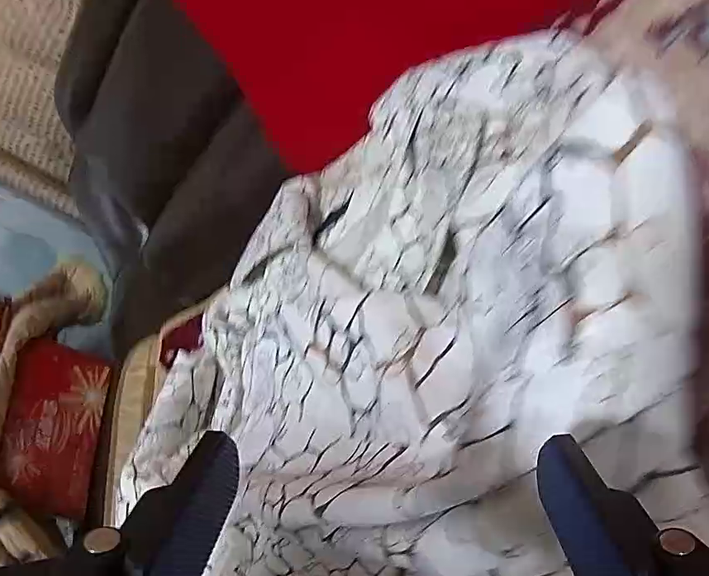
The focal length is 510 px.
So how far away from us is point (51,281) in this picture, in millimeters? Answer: Close to 770 millimeters.
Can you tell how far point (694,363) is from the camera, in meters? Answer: It's about 0.128 meters away.
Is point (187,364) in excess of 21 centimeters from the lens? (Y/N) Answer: Y.
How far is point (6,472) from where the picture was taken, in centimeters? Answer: I'd estimate 63.3 centimeters.
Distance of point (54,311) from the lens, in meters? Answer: That's 0.708 meters.
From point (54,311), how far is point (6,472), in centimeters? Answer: Around 27.7 centimeters.
